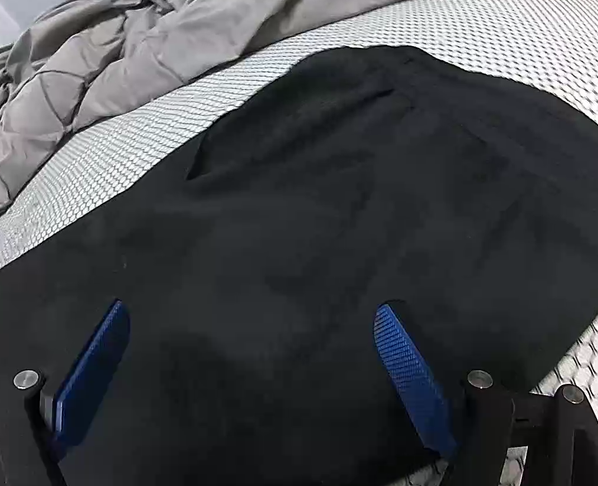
### How far is the surface at 163,114 from me, looking through this camera (centimeters)? A rough figure will do. Digits only.
40

### What's nearer the camera in this picture, the surface at 97,126 or the surface at 222,87?
surface at 222,87

### Does the surface at 458,9 lie farther from the camera than the surface at 123,53? Answer yes or no.
no

### Which one is farther, camera-wise: the surface at 12,449 or the surface at 436,9?
surface at 436,9

### how far is the surface at 123,53 from the surface at 163,114 in real life
Report lengths in centimeters. A rough figure will do. Digits only.
21

